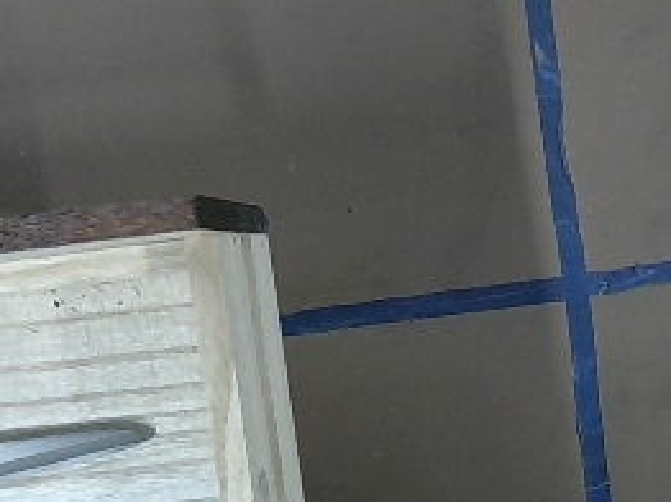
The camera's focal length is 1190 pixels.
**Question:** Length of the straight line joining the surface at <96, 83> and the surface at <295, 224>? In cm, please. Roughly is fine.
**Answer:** 10 cm

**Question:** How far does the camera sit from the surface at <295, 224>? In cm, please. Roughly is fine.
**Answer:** 49 cm

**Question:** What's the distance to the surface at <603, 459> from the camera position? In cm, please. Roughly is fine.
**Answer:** 48 cm

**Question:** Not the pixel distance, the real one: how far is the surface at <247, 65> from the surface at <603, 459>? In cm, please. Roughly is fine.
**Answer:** 21 cm

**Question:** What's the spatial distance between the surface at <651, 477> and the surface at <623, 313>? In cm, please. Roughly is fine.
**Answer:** 7 cm

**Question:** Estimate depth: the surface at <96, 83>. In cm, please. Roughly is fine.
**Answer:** 50 cm

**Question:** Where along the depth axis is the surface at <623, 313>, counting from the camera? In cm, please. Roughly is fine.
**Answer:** 47 cm

